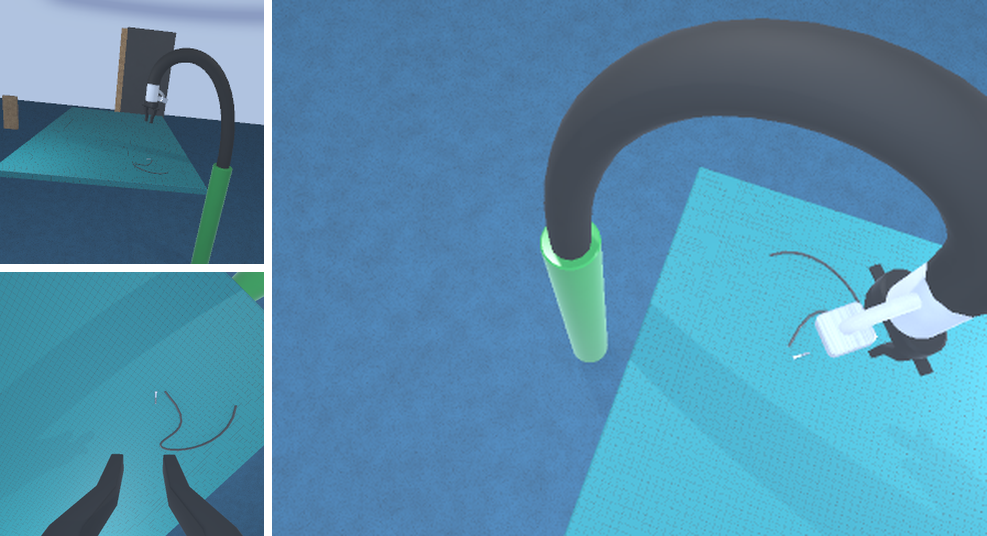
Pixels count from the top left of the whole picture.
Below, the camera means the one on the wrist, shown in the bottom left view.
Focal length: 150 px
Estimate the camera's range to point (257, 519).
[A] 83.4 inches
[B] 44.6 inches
B
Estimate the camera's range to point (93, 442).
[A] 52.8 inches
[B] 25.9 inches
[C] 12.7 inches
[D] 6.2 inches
C
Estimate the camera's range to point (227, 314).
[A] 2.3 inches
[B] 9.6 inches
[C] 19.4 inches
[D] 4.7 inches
B
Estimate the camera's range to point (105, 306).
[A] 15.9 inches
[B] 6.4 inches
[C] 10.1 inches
C
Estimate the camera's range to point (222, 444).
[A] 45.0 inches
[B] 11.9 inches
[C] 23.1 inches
B
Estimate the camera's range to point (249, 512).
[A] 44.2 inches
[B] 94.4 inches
A
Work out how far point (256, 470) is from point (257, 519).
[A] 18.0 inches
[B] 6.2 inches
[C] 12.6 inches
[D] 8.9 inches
A
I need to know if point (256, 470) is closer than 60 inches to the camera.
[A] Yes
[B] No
A
